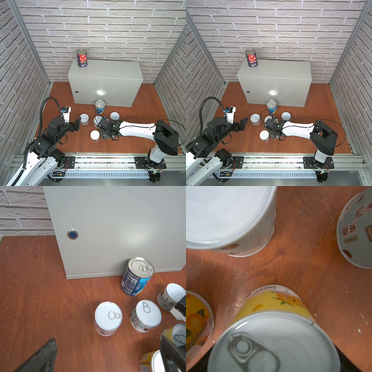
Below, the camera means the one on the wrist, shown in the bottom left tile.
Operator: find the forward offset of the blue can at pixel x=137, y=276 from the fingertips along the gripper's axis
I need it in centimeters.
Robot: 22.5
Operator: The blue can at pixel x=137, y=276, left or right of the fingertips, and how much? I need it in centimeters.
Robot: 8.8 to the right
